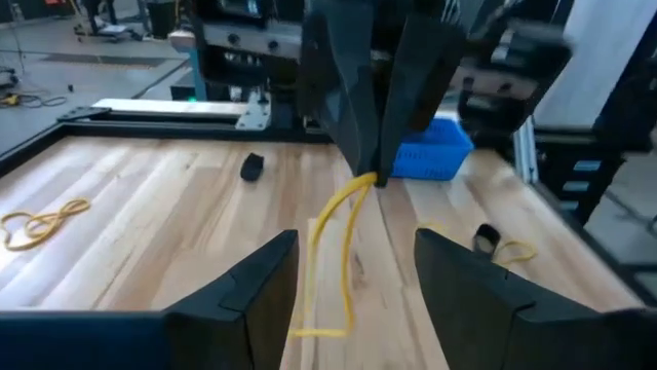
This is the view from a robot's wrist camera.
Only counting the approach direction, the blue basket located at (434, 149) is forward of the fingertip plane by 13.3 in.
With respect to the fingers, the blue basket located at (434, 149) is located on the right.
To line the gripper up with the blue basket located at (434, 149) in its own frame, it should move 5.0 in right and 1.9 in down.
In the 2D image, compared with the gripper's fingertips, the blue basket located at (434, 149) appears higher.
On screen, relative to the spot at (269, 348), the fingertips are higher.
